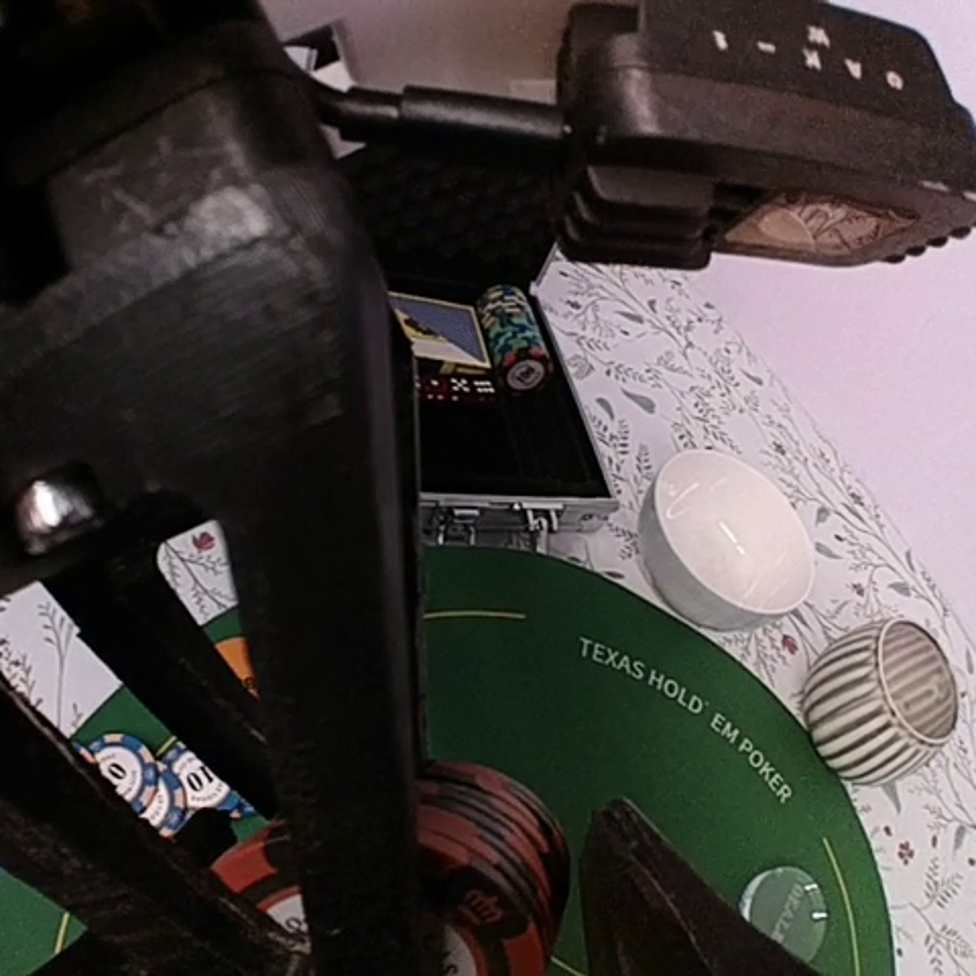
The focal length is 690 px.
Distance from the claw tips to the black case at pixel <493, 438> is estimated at 35.4cm.
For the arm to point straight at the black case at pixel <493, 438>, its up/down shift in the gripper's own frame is 7.1cm down.
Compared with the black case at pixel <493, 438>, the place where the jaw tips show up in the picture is lower.
